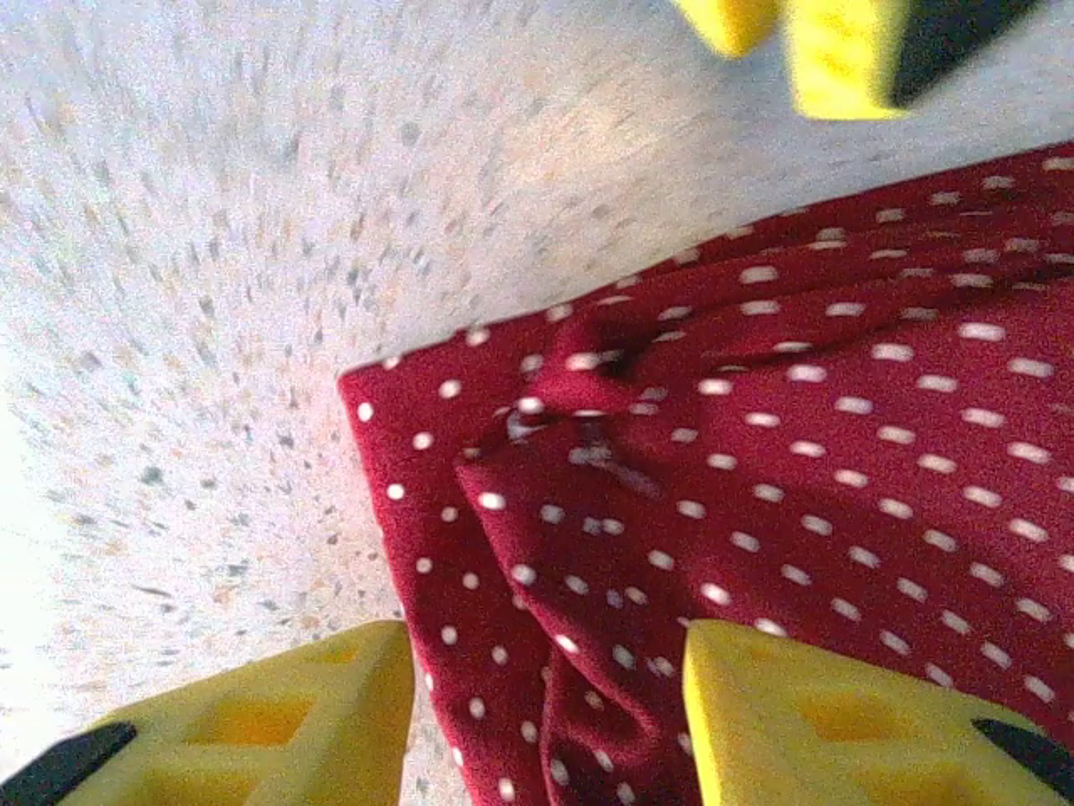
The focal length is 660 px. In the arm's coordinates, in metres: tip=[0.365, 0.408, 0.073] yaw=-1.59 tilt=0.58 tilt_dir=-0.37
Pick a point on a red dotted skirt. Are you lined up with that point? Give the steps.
Red dotted skirt: at (806, 487)
Spot straight below the gripper: (496, 587)
Gap right in the picture: about 0.062 m
Gap up in the picture: about 0.021 m
Picture right, in the arm's axes = (cos(yaw), sin(yaw)) = (cos(-1.59), sin(-1.59)) = (-0.019, -1.000)
Picture up, in the arm's axes = (-sin(yaw), cos(yaw)) = (1.000, -0.019)
Move = gap right * picture right + gap up * picture up = 0.062 * (-0.019, -1.000) + 0.021 * (1.000, -0.019) = (0.020, -0.062) m
Goal = tip + move = (0.365, 0.408) + (0.020, -0.062) = (0.385, 0.346) m
Distance to move = sqrt(0.020^2 + (-0.062)^2) = 0.065 m
Lined up (within 0.02 m)? 0.065 >= 0.02, so no
